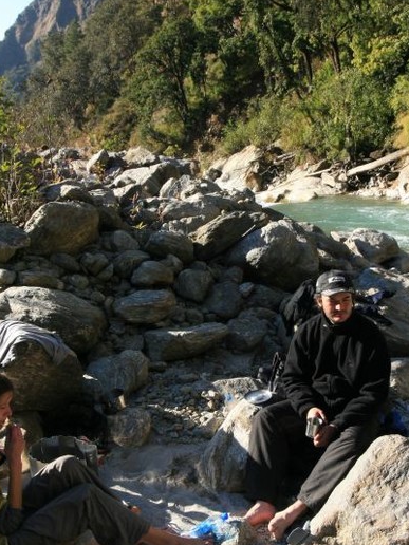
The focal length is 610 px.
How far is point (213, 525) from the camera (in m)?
3.689
